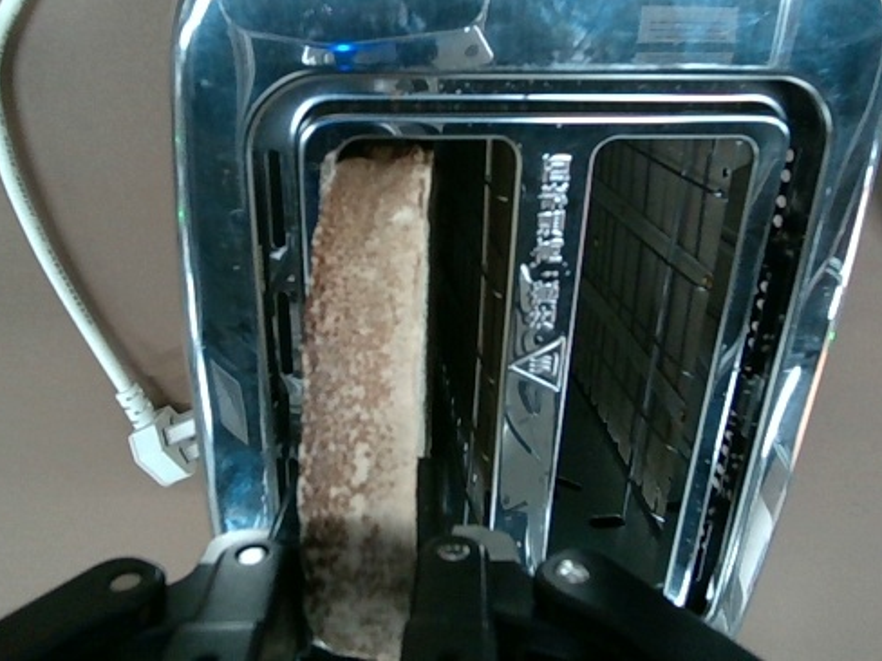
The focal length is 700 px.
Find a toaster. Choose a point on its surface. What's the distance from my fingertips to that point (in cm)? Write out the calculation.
Where the fingertips would meet: at (372, 500), depth ≈ 16.4 cm
Toaster: at (633, 37), depth ≈ 13.2 cm
Forward = object depth - fingertip depth = 13.2 - 16.4 = -3.2 cm
Right of the fingertips ≈ 5.1 cm
Down from the fingertips ≈ -10.0 cm
Straight-line distance = √(forward² + right² + down²) = √((-3.2)² + 5.1² + (-10.0)²) = 11.7 cm
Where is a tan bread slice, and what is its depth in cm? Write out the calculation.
Position in the image: (364, 349)
Edge pixels: (303, 401), (423, 405)
Size in the image = √((423 - 303)² + (405 - 401)²) = 120 px
True size ≈ 2.0 cm
Distance from the camera = focal length × true size / size in the image = 700 × 2.0 / 120 = 11.7 cm
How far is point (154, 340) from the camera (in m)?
0.342
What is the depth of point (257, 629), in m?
0.091
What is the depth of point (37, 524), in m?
0.375
